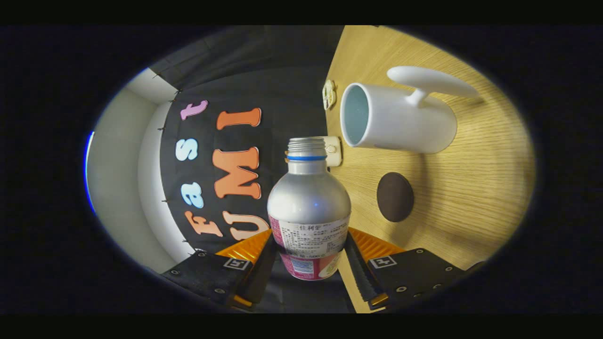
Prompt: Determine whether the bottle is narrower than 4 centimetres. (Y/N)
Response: N

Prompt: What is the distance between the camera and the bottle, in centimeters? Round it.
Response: 9 centimetres

